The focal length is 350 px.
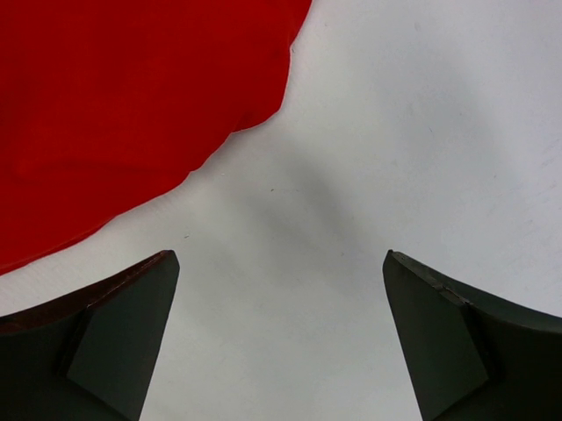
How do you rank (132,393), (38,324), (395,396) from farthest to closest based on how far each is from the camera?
(395,396)
(132,393)
(38,324)

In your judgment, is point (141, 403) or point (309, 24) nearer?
point (141, 403)

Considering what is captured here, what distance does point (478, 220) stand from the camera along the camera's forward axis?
27.1 centimetres

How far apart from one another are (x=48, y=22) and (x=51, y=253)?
0.472ft

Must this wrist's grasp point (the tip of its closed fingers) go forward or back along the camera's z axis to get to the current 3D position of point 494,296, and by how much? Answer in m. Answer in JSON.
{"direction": "back", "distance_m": 0.060}

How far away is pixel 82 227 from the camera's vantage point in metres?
0.226

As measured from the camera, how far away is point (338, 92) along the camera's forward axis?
0.225m

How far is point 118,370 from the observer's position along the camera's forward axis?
9.7 centimetres

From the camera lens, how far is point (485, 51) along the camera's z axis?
0.230m

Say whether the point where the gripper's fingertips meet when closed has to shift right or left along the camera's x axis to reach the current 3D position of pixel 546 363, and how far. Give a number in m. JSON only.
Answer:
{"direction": "right", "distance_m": 0.044}

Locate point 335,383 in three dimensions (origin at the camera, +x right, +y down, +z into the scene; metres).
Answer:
(0.051, 0.155, 0.305)

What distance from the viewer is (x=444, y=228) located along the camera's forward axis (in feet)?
0.883

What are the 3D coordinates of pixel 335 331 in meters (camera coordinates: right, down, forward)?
(0.047, 0.102, 0.287)

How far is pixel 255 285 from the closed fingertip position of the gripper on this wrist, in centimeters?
12.1

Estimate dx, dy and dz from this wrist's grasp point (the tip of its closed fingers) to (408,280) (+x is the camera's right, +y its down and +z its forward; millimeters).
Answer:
(44, 3, -32)

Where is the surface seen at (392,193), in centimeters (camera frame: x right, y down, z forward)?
(8.4, -1.2, 25.4)

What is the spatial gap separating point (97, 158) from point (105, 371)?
0.155 meters

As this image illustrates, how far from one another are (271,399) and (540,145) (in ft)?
0.982

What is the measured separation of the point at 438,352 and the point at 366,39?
0.191 meters

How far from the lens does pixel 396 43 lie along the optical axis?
22.0 centimetres

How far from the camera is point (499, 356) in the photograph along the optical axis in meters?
0.068

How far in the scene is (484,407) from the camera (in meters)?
0.074

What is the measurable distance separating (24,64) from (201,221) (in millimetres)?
136

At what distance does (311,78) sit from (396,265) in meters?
0.140

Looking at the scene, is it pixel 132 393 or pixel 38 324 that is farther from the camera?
pixel 132 393

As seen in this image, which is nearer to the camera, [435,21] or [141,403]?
[141,403]

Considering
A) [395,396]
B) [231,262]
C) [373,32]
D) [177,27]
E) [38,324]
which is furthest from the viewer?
[395,396]
